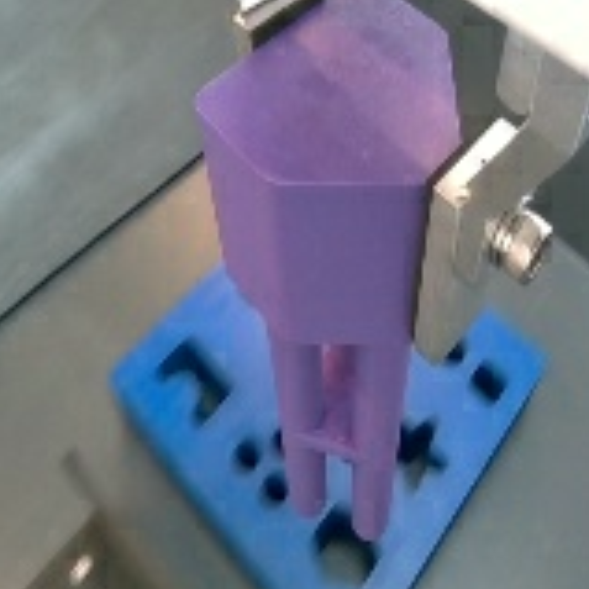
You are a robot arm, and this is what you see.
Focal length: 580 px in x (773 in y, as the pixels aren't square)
the board at pixel (224,435) camera distance	39.1 cm.
point (513,298) depth (from camera)	50.2 cm.
depth at point (576,5)	7.3 cm.
distance from camera to point (379,490)	19.3 cm.
point (90,57) depth	53.5 cm.
Distance (the board at pixel (224,435), point (331,357))	22.0 cm.
point (250,405) depth value	40.2 cm.
